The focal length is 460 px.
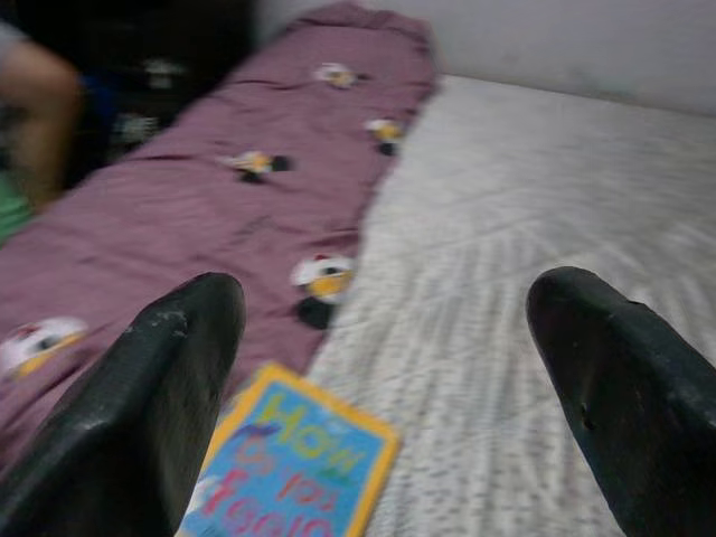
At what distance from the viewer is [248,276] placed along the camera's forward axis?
59.9 cm

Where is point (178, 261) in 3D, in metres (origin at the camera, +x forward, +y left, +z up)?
(0.617, 0.246, 0.010)

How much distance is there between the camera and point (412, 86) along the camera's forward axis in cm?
110.4

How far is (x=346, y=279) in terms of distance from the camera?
623mm

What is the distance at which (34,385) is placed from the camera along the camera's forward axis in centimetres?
41.7

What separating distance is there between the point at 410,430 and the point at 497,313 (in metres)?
0.213

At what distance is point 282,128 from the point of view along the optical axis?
0.926m

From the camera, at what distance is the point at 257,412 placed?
1.486 feet

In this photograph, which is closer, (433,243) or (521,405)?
(521,405)

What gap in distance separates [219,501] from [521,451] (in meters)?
0.292

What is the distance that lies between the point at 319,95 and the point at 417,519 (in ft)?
2.968

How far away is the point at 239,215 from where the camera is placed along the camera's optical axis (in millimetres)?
710

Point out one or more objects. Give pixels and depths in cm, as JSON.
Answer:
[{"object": "pink blanket", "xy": [201, 190], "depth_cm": 76.5}, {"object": "picture book", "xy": [293, 469], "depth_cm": 42.0}]

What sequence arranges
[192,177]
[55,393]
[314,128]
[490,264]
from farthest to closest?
[314,128] → [192,177] → [490,264] → [55,393]

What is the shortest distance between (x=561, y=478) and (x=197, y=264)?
1.624ft

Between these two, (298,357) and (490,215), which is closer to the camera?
(298,357)

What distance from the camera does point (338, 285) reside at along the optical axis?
23.90 inches

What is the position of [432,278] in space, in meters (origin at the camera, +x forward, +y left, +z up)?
(0.649, -0.104, -0.013)
